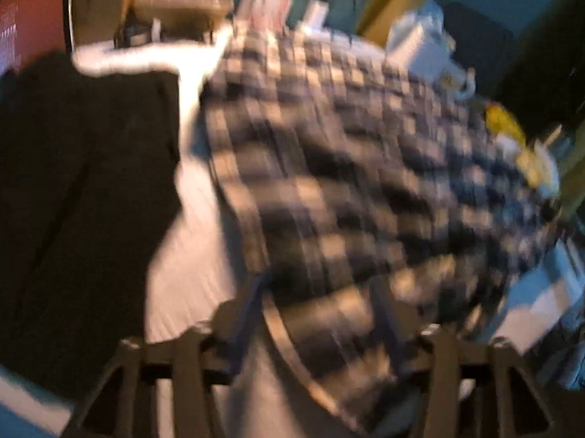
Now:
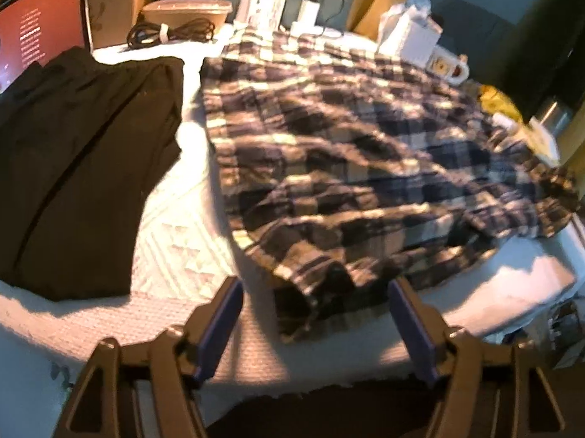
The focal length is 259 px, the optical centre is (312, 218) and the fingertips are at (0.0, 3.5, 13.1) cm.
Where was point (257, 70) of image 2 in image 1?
[267, 88]
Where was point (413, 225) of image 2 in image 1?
[446, 288]
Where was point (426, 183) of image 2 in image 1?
[450, 230]
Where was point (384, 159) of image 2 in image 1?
[411, 205]
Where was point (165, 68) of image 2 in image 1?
[158, 87]
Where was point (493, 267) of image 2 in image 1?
[504, 312]
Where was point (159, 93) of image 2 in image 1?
[152, 124]
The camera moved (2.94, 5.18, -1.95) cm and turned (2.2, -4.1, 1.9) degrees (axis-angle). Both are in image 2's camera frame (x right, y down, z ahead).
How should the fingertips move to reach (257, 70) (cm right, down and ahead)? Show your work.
In image 1: (267, 88)
Lens distortion: too large to triangulate
Depth by eye ≈ 22.5 cm
Right of the camera ≈ -5.5 cm
Down from the camera ≈ -15.0 cm
Offset = (right, down, depth) - fingertips = (-5.5, -15.0, 22.5) - (0.0, 3.5, 13.1) = (-5.5, -18.5, 9.4) cm
Between the fingers? no
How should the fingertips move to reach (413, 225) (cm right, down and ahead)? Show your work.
In image 1: (446, 288)
Lens distortion: too large to triangulate
Depth by eye ≈ 16.0 cm
Right of the camera ≈ 6.6 cm
Down from the camera ≈ 0.4 cm
Offset = (right, down, depth) - fingertips = (6.6, 0.4, 16.0) - (0.0, 3.5, 13.1) = (6.6, -3.1, 2.9) cm
Between the fingers? no
